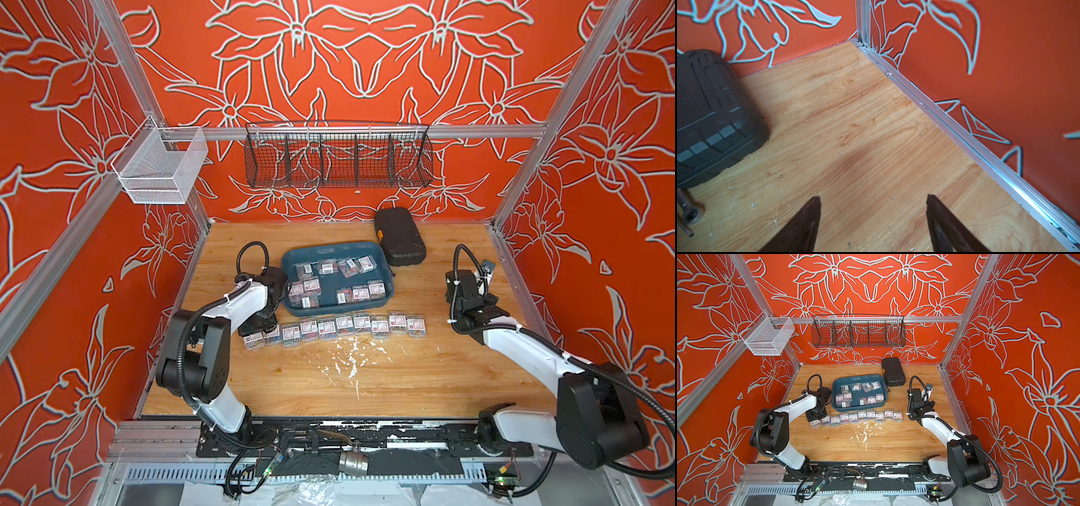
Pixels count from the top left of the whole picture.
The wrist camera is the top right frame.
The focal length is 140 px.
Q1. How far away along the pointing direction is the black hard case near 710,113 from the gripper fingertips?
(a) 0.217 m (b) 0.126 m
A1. (b) 0.126 m

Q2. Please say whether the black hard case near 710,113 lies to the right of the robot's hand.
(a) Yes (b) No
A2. (b) No

